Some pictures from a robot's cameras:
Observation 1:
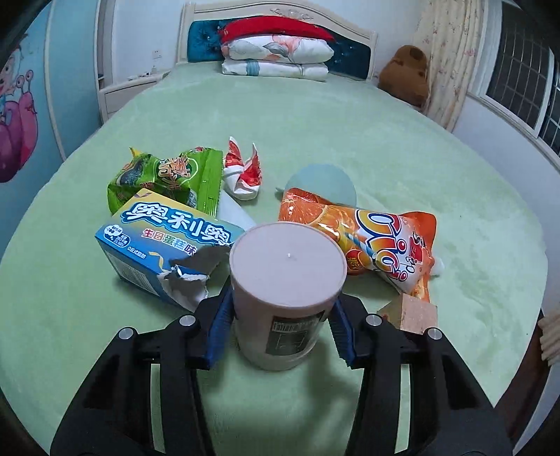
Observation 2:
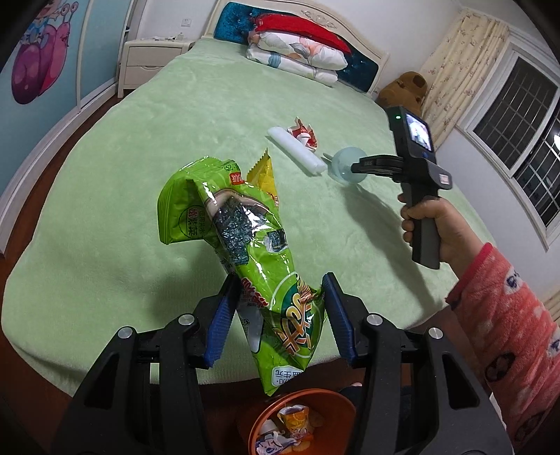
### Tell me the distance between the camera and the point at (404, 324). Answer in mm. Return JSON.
{"value_mm": 208}

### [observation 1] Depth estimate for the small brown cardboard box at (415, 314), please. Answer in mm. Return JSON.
{"value_mm": 111}

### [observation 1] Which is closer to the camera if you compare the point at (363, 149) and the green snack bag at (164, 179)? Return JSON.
{"value": "green snack bag at (164, 179)"}

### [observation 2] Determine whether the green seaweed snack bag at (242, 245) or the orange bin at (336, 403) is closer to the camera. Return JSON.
{"value": "green seaweed snack bag"}

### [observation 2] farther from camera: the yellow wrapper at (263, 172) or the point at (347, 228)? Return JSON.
{"value": "point at (347, 228)"}

